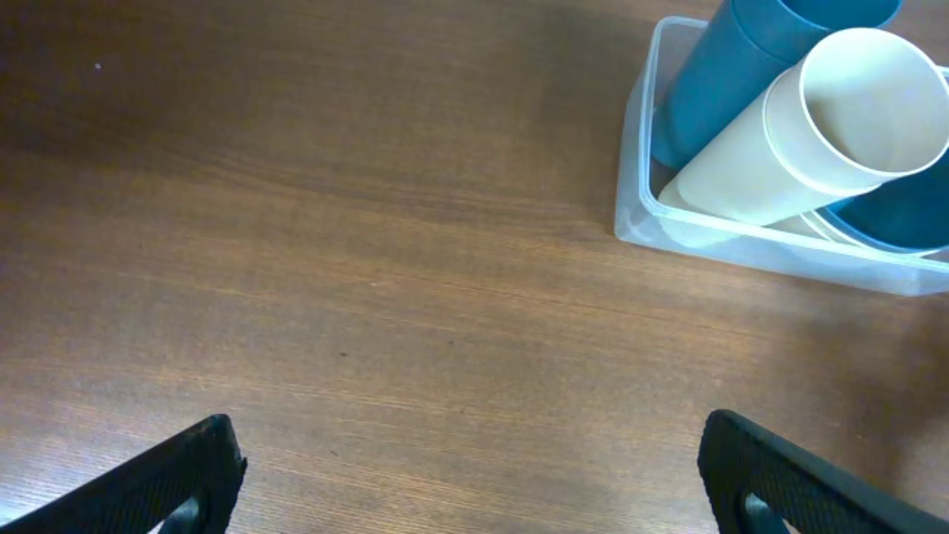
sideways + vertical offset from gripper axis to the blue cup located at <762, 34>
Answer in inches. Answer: right by 7.2 in; up by 2.8 in
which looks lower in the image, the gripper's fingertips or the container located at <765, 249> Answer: the gripper's fingertips
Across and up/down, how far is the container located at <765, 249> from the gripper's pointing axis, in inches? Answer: right by 9.3 in; down by 3.4 in
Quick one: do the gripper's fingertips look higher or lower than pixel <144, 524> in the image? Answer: higher
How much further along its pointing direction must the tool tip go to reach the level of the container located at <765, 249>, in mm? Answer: 284 mm
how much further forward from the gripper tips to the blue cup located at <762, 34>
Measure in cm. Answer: 26.5 cm
